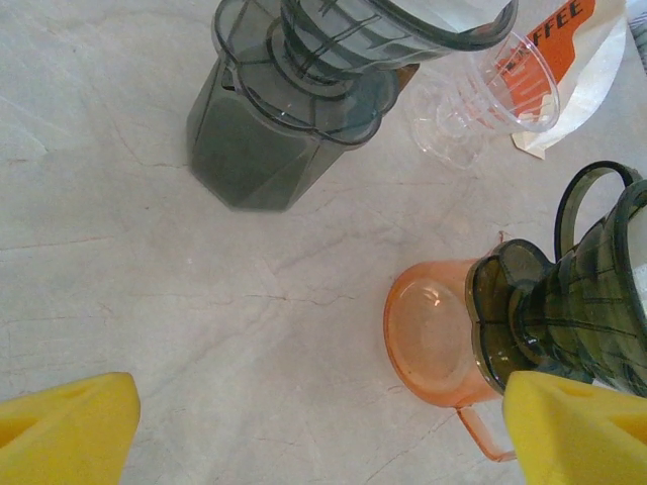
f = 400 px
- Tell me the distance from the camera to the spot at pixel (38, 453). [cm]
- 6cm
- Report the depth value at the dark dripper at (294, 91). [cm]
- 18cm
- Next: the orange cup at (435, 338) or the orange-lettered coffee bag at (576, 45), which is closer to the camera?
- The orange cup
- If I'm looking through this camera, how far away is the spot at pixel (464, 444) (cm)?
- 28cm
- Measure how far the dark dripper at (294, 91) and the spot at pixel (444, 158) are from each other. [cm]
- 22cm
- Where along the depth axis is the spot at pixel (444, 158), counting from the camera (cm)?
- 36cm
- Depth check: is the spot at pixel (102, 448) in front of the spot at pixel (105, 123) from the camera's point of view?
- Yes
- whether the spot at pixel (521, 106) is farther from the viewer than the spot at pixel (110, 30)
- Yes
